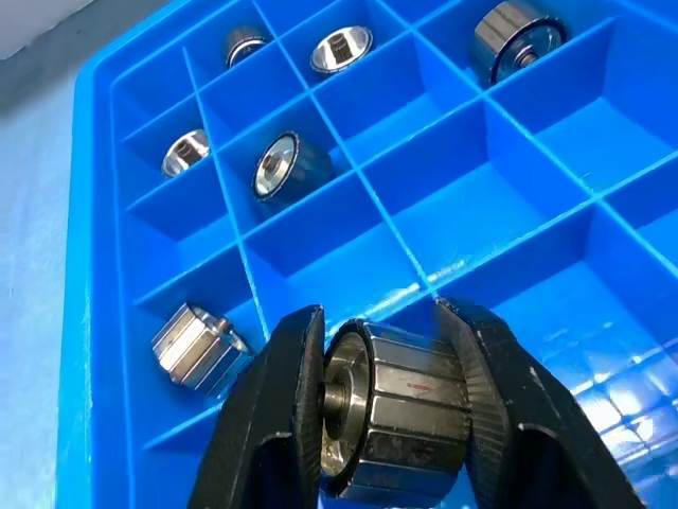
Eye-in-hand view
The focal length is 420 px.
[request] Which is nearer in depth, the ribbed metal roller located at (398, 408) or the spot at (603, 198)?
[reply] the ribbed metal roller located at (398, 408)
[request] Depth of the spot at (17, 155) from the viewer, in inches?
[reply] 13.8 inches
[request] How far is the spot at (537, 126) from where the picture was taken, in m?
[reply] 0.163 metres
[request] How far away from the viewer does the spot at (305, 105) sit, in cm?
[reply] 18.1 centimetres
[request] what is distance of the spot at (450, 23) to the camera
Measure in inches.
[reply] 6.9 inches
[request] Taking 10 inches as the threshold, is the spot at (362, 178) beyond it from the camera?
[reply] no
